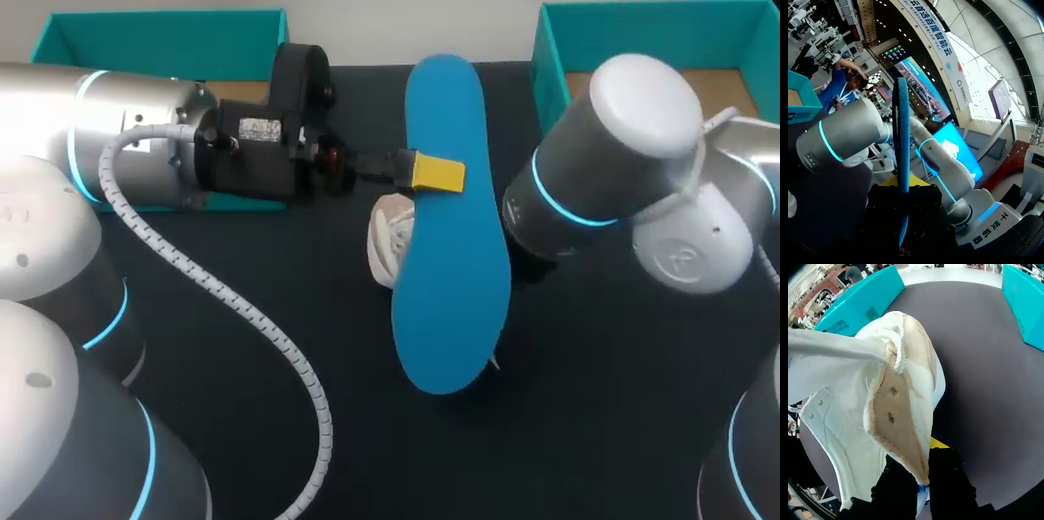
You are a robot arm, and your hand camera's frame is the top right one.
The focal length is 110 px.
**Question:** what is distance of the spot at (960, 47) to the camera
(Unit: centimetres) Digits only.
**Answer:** 559.4

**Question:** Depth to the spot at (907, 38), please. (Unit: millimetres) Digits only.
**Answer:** 5699

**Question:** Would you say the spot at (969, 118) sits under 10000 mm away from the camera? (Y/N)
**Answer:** Y.

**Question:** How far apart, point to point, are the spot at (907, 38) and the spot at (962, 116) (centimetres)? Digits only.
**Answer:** 664.7

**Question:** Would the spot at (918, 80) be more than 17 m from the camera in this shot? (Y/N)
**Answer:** N.

